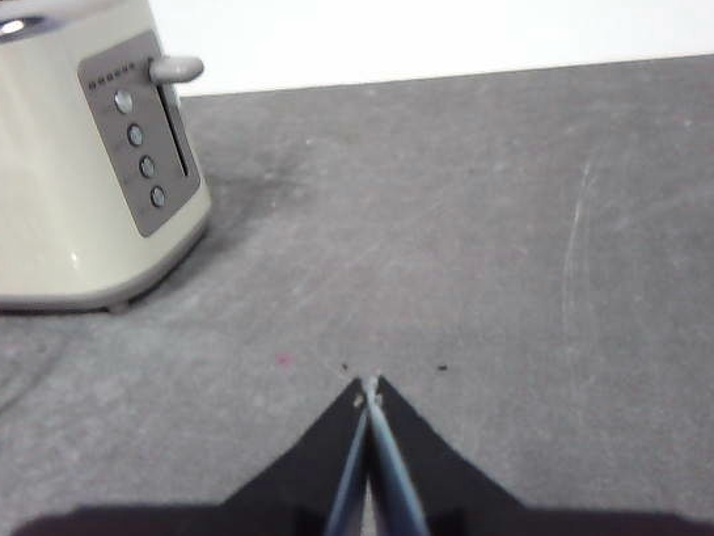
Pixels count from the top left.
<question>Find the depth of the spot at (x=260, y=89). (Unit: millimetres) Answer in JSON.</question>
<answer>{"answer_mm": 791}</answer>
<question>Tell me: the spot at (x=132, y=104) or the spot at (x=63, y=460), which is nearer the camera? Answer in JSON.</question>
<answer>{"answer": "spot at (x=63, y=460)"}</answer>
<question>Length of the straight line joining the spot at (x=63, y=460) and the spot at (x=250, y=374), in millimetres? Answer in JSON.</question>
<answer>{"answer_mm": 98}</answer>
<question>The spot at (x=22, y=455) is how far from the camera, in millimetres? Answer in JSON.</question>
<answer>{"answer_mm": 297}</answer>
